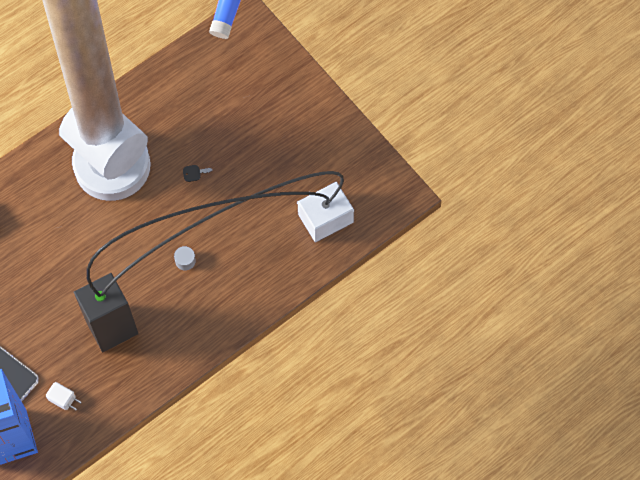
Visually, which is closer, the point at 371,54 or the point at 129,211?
the point at 129,211

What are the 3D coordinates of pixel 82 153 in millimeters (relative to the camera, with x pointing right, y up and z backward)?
(-369, 134, -2527)

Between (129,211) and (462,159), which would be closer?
(129,211)

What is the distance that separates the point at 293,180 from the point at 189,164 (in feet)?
0.870

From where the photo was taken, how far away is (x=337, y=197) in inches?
101.02

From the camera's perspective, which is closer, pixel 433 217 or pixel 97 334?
pixel 97 334

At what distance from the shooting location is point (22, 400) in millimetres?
2496

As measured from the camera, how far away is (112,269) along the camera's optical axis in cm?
258.2

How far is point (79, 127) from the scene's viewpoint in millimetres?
2473

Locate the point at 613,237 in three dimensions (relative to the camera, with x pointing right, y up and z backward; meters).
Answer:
(0.641, 0.005, -3.550)

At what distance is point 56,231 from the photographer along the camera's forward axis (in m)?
2.608

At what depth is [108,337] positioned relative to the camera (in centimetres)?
248.5

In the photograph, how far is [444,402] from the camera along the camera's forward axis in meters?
3.408

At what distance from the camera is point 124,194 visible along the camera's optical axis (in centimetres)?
261.4

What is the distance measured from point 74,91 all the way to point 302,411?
4.066 ft

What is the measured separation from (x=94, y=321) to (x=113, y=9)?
5.050 ft

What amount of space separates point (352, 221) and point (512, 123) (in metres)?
1.151
